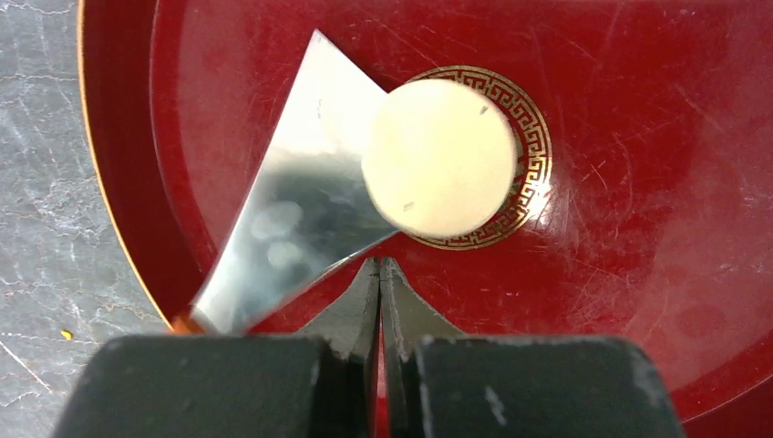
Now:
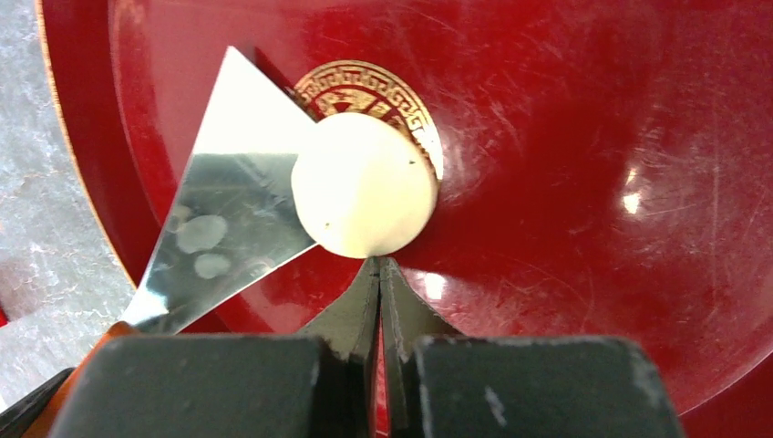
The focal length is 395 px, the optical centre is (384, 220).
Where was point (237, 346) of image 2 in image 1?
on the gripper
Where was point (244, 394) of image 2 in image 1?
on the gripper
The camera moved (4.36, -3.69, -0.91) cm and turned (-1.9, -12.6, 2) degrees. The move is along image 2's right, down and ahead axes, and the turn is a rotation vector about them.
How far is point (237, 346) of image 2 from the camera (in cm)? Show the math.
Same point in image 1: it moves with the camera, so can't triangulate
Depth ≈ 3.4 cm
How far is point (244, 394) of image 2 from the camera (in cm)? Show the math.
Same point in image 1: it moves with the camera, so can't triangulate
Depth ≈ 3.1 cm
